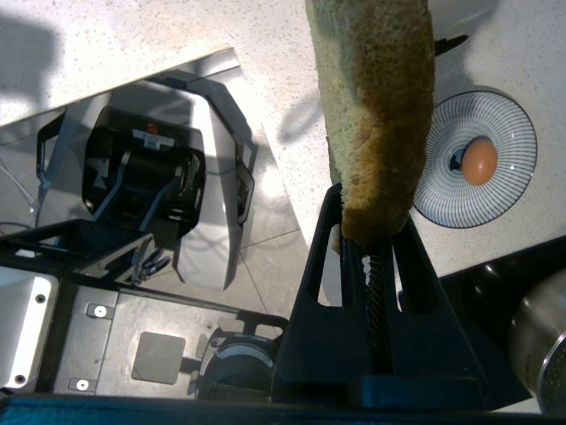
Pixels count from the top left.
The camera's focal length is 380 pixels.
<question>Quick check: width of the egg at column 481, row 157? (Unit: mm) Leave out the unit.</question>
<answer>43</answer>
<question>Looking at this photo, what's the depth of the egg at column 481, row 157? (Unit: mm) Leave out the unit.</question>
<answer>466</answer>
